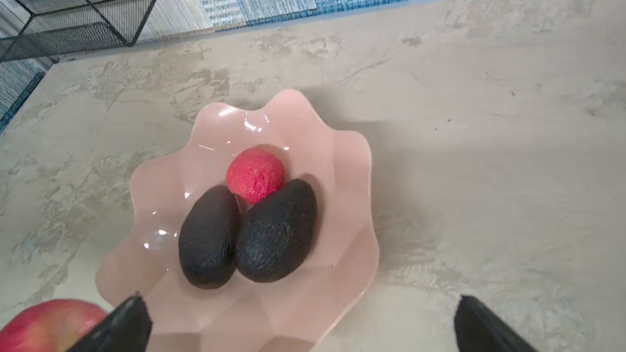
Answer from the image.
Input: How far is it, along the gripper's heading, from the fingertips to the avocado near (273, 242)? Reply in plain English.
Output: Measured along the approach axis, the fingertips are short of the avocado near (273, 242) by 12.7cm.
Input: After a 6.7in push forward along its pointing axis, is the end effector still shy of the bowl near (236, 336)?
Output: No.
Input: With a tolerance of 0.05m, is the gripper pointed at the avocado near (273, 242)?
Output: No.
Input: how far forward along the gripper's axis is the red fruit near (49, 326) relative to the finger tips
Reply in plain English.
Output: The forward distance from the fingertips along the approach axis to the red fruit near (49, 326) is 3.7cm.
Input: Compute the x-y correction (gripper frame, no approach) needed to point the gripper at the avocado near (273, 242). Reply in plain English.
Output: The in-plane displacement from the gripper axis to the avocado near (273, 242) amounts to 2.0cm left and 9.3cm down.
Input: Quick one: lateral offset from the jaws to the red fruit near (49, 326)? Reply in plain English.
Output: Centering the tool tip on the red fruit near (49, 326) calls for a sideways translation of 12.0cm left.
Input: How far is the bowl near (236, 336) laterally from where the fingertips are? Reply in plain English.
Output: To be in line with the bowl near (236, 336), the fingertips should slide 5.0cm left.
